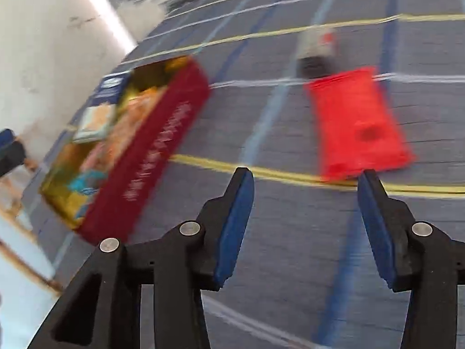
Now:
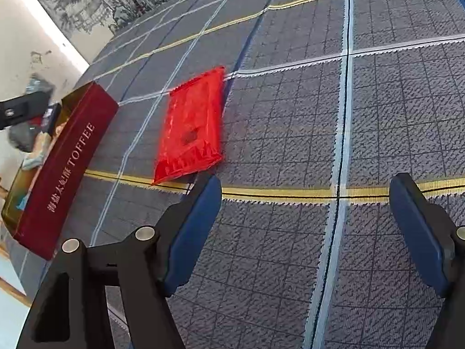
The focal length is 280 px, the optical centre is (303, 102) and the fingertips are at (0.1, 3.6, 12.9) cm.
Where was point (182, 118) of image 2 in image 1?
[344, 114]
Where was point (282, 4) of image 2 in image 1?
[410, 16]
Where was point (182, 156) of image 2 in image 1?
[363, 153]
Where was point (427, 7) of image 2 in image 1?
out of view
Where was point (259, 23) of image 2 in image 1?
[391, 30]
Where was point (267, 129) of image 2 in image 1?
[444, 134]
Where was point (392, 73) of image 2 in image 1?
out of view
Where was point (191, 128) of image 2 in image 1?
[364, 126]
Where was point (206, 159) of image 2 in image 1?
[394, 157]
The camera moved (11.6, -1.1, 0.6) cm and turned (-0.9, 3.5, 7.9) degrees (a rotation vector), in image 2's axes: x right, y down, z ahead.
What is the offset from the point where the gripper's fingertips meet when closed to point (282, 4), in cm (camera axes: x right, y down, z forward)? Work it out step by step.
Same point in image 1: (410, 16)
Lens distortion: too large to triangulate
Depth by eye ≈ 30.9 cm
Right of the camera ≈ -2.5 cm
Down from the camera ≈ -11.3 cm
From the fingertips = (right, down, depth) − fingertips = (-2.5, -11.3, 30.9) − (0.1, 3.6, 12.9) = (-2.6, -14.9, 18.0) cm
Between the fingers? no
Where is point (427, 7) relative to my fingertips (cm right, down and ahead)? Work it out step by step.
Same point in image 1: out of view, so can't triangulate
Depth by eye ≈ 20.7 cm
Right of the camera ≈ 10.3 cm
Down from the camera ≈ -7.9 cm
From the fingertips = (right, down, depth) − fingertips = (10.3, -7.9, 20.7) − (0.1, 3.6, 12.9) = (10.2, -11.5, 7.8) cm
Between the fingers? no
